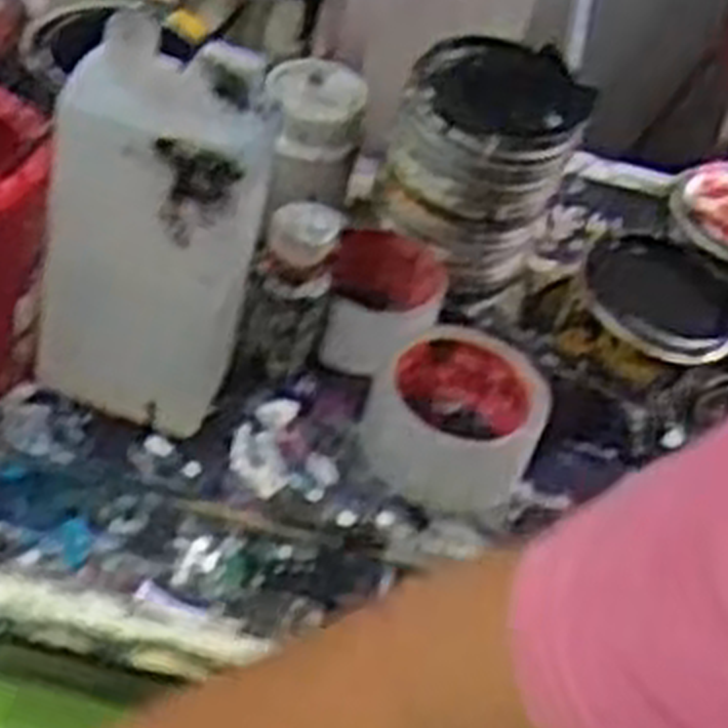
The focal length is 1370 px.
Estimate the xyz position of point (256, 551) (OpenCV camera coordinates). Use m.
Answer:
(-0.056, 0.097, 0.710)

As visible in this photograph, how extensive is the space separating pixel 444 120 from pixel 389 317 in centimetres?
11.7

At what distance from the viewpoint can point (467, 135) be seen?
773mm

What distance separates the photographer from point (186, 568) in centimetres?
69.9

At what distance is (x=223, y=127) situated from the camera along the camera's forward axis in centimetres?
60.9

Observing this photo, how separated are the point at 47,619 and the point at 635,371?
0.398m

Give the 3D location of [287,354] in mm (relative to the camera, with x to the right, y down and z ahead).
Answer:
(-43, -6, 761)

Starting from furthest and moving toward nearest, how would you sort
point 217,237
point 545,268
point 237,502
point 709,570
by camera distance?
1. point 545,268
2. point 237,502
3. point 217,237
4. point 709,570

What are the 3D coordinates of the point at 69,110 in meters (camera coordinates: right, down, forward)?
(-0.134, -0.115, 0.610)

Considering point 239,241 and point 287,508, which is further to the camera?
point 287,508

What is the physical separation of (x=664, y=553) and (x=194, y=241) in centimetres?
38.4

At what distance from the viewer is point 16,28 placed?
29.83 inches

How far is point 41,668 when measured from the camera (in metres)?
0.606

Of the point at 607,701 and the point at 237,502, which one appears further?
the point at 237,502

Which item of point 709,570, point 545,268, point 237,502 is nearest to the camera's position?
point 709,570

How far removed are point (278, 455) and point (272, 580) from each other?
2.83 inches

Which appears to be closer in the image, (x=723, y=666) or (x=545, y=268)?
(x=723, y=666)

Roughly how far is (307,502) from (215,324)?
0.372 feet

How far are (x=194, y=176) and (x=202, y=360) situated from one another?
4.64 inches

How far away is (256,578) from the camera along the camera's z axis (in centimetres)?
70.2

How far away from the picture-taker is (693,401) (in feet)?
2.787

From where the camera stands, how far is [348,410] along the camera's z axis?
2.502 ft

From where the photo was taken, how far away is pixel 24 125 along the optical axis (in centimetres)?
68.6
